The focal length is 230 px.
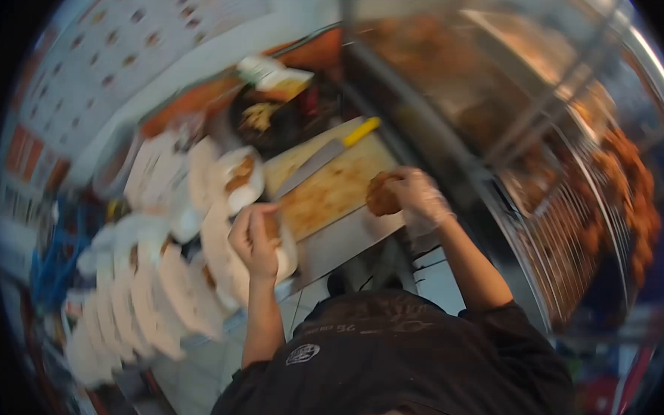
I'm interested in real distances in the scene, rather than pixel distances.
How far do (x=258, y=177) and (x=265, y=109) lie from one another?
0.22 m

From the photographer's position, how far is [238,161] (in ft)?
2.07

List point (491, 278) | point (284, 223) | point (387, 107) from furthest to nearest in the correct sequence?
1. point (387, 107)
2. point (284, 223)
3. point (491, 278)

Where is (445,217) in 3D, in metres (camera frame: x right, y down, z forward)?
(0.177, 0.014, 0.328)

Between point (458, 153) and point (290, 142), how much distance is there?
444 millimetres

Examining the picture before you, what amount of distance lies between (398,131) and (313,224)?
36.4 centimetres

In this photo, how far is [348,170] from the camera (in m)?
0.60

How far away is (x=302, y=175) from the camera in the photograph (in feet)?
2.00

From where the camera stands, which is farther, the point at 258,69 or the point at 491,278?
the point at 258,69

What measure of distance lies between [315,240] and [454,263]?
1.084 feet

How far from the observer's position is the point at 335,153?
0.62 m

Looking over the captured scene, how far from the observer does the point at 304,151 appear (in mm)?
627

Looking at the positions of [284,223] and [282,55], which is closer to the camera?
[284,223]

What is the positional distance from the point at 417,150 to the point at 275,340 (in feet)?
1.88

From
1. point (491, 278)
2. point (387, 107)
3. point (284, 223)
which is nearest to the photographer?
point (491, 278)

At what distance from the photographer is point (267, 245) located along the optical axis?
11.55 inches

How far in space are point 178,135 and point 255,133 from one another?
25.2 centimetres

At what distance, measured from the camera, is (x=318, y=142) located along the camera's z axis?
0.64m

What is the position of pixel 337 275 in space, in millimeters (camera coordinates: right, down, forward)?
(29, 408, 1353)

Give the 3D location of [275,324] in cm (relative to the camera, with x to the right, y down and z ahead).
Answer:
(-9.1, 18.4, 32.3)

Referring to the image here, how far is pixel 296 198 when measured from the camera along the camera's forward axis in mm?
589

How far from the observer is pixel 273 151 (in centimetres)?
62.6
